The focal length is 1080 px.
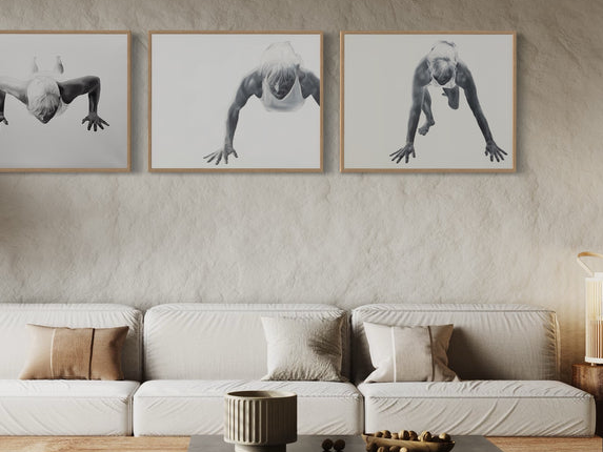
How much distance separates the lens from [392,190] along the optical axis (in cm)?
607

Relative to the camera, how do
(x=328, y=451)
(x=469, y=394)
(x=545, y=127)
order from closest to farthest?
(x=328, y=451), (x=469, y=394), (x=545, y=127)

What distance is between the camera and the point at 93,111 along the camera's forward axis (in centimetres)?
596

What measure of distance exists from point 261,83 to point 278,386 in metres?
1.73

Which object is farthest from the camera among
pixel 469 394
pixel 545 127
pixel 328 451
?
pixel 545 127

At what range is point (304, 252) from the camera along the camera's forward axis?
6.05 meters

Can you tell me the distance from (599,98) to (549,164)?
0.47m

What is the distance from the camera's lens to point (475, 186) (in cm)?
610

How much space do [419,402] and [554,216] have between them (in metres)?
1.57

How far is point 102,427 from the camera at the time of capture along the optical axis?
509 cm

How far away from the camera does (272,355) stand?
5.53 metres

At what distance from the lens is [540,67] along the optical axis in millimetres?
6137

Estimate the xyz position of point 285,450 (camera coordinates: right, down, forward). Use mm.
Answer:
(-56, 773, 3712)

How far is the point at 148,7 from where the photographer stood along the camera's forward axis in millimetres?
6010

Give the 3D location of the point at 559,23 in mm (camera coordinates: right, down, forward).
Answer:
(1440, -1136, 6153)

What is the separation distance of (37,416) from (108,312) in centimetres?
82

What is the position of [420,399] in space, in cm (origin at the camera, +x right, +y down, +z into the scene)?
(56, 83, 516)

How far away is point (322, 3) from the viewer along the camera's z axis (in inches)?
239

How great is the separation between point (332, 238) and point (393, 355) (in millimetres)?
876

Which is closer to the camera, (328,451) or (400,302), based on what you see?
(328,451)

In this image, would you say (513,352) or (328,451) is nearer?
(328,451)

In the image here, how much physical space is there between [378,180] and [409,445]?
2630mm
